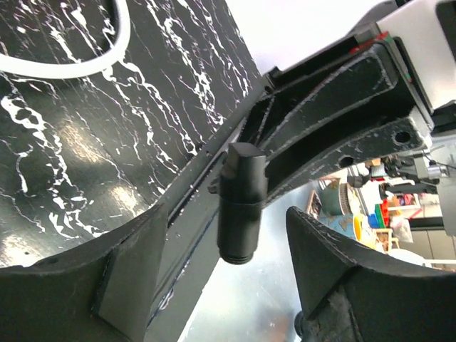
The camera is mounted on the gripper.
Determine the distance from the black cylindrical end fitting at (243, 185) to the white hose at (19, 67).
Around 25.1 centimeters.
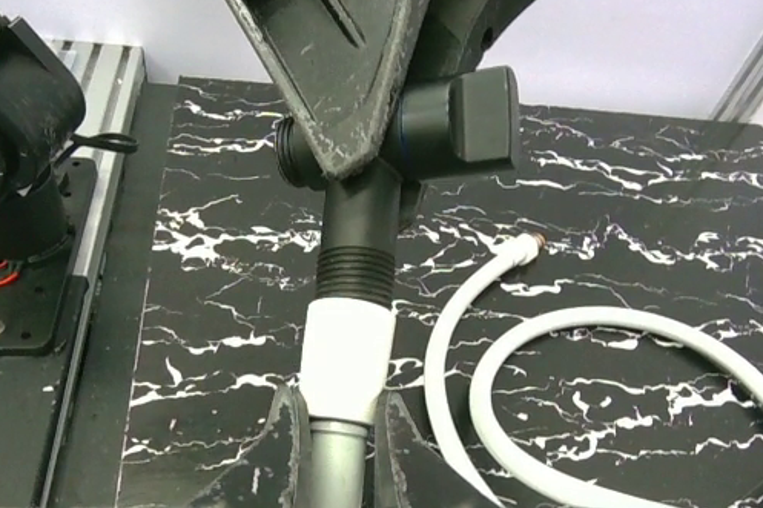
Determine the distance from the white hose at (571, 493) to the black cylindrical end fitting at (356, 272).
Around 25.5 centimeters.
